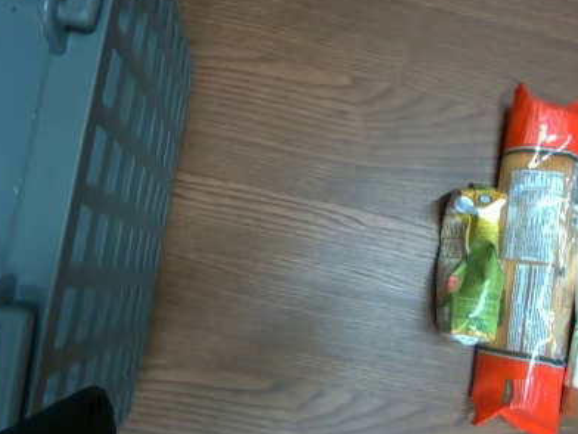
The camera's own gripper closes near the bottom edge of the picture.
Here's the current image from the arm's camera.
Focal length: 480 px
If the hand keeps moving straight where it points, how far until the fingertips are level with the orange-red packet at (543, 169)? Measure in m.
0.335
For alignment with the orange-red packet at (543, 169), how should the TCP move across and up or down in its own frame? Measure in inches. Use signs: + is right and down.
(+6.4, +2.1)
